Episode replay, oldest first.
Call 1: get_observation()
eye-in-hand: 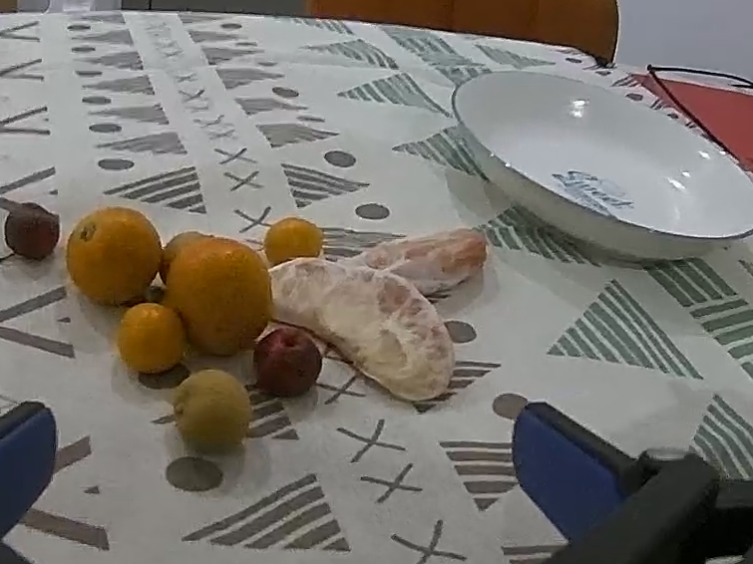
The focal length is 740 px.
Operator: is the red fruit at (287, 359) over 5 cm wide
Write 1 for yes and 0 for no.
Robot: 0
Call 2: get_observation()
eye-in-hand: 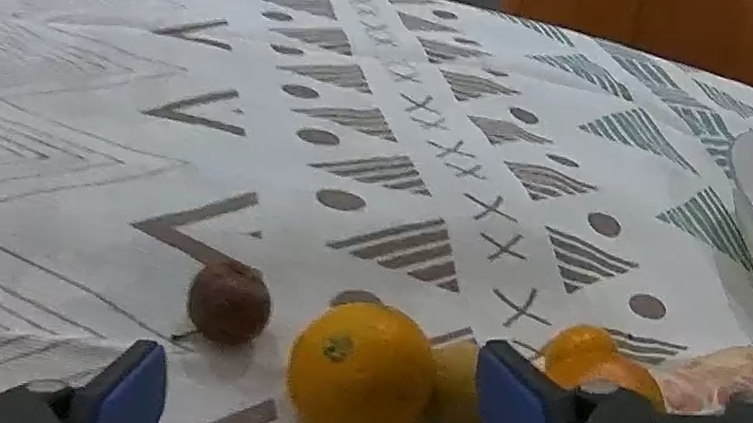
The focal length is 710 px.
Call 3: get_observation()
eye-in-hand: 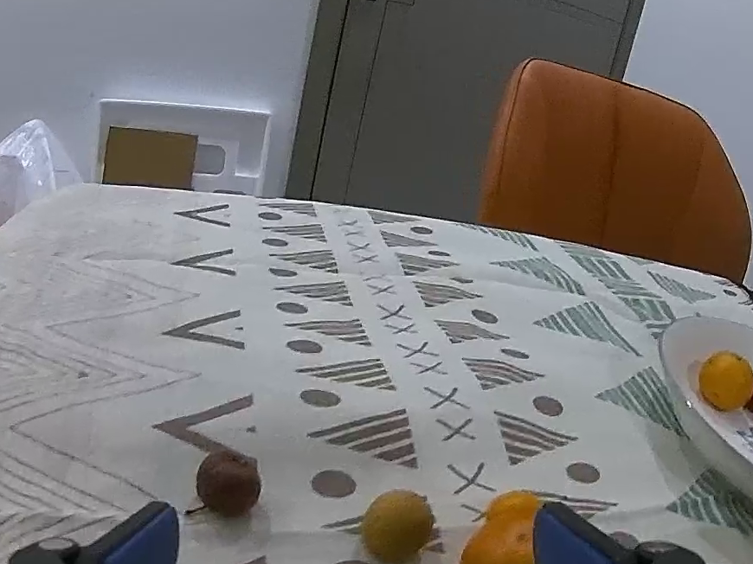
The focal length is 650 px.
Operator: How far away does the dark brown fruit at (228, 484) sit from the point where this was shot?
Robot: Approx. 22.8 cm.
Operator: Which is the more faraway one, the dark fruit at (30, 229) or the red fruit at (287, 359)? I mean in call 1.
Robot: The dark fruit.
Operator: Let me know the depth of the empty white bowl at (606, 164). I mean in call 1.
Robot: Approx. 46.0 cm.
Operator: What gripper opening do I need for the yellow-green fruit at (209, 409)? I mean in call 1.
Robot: Approx. 2.5 cm.
